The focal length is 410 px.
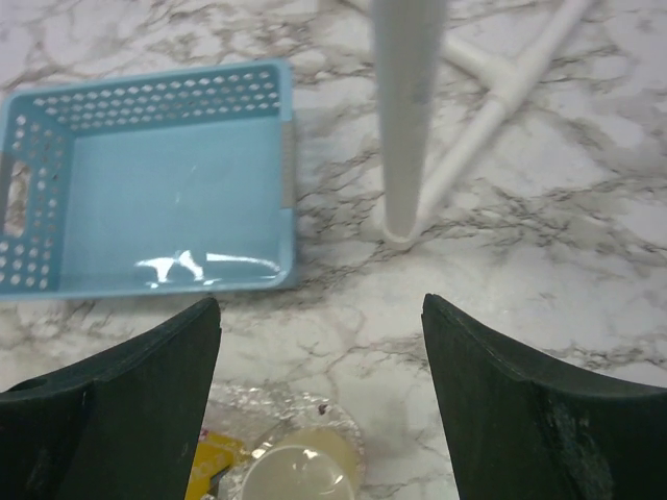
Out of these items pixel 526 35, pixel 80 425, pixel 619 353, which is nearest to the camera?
pixel 80 425

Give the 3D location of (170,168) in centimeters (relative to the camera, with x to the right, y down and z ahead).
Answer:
(-18.6, -9.5, 45.5)

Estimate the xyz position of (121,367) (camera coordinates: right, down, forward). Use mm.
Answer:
(-45, 24, 85)

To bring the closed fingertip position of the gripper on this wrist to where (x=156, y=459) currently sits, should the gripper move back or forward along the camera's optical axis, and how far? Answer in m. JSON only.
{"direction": "back", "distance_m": 0.054}

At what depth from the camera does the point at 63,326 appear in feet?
1.428

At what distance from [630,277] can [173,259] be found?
44.7 centimetres

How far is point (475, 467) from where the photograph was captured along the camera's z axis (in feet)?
0.305

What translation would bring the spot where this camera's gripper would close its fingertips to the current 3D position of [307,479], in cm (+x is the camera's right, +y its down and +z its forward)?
(-1.4, 13.8, 13.3)

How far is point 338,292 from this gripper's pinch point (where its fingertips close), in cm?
25.5

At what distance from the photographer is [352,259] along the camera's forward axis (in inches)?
16.08

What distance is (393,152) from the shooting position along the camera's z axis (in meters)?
0.203

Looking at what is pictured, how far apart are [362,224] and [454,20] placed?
25.5cm

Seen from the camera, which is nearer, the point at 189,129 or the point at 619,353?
the point at 619,353

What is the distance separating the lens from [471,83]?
43.0 centimetres

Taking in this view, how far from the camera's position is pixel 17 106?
40.5 centimetres

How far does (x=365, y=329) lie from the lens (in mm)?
393

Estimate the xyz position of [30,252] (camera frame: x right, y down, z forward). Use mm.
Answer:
(-312, 0, 411)

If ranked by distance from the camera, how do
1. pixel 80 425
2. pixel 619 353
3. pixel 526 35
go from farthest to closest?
pixel 526 35 > pixel 619 353 > pixel 80 425

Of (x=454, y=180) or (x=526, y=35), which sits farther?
(x=526, y=35)

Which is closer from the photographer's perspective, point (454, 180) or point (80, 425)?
point (80, 425)

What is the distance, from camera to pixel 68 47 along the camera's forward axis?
513mm

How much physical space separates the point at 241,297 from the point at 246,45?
0.297 m

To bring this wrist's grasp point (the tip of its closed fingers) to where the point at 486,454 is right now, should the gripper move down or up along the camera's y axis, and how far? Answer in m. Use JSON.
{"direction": "down", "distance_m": 0.024}

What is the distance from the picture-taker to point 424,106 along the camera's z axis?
0.164 m

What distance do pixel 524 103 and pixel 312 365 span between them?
0.341 metres

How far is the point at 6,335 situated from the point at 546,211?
1.908 ft

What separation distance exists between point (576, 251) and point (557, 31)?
0.219 m
